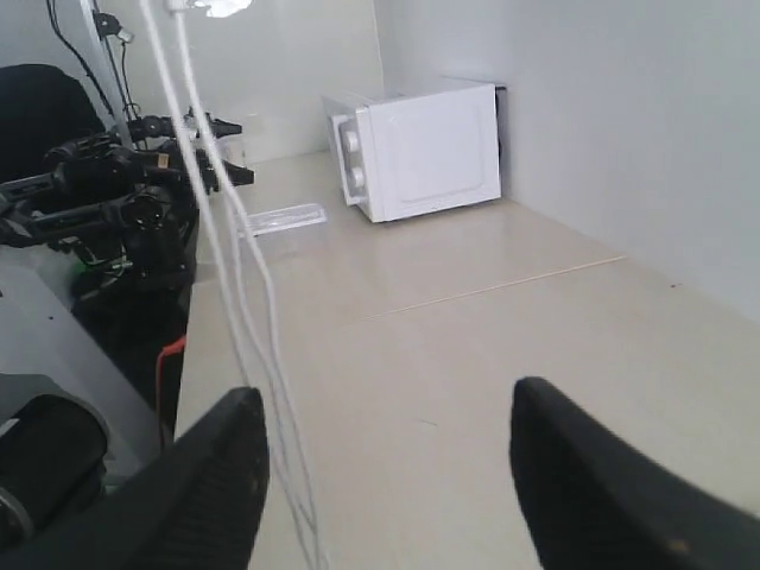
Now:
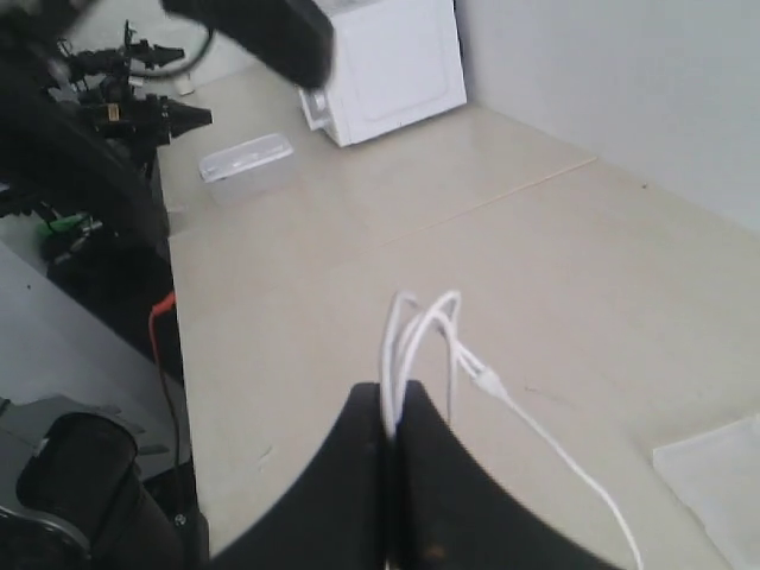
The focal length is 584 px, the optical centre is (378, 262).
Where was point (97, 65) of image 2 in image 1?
[161, 130]
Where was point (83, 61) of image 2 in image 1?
[147, 124]
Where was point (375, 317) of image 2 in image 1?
[379, 377]
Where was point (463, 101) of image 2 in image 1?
[497, 195]
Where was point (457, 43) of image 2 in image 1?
[497, 141]
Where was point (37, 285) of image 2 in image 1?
[59, 318]
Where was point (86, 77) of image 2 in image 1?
[147, 138]
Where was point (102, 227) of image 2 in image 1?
[132, 267]
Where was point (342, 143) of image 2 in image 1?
[375, 219]
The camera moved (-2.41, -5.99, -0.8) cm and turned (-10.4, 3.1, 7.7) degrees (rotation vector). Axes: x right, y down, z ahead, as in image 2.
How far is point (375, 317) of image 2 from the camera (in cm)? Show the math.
Same point in image 1: (379, 377)
Lens distortion: small
With the camera's turn undone = (379, 377) rotated by (10.4, -3.1, -7.7) degrees = (356, 271)
Parallax in y = 271 - 317 = -46 px
Pixels from centre = 271 - 262 = 9 px
Depth = (focal length * move down - pixels from centre * move ahead) / parallax = (584 * (-5.99) - 9 * (-0.8)) / (-46) = (-3498.16 - (-7.2)) / (-46) = -3490.96 / (-46) = 75.9 cm
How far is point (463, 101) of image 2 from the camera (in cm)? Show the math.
Same point in image 1: (497, 195)
Lens distortion: small
With the camera's turn undone = (497, 195) rotated by (10.4, -3.1, -7.7) degrees = (451, 72)
Parallax in y = 72 - 101 = -29 px
Pixels from centre = 72 - 262 = -190 px
Depth = (focal length * move down - pixels from centre * move ahead) / parallax = (584 * (-5.99) - (-190) * (-0.8)) / (-29) = (-3498.16 - 152) / (-29) = -3650.16 / (-29) = 125.9 cm
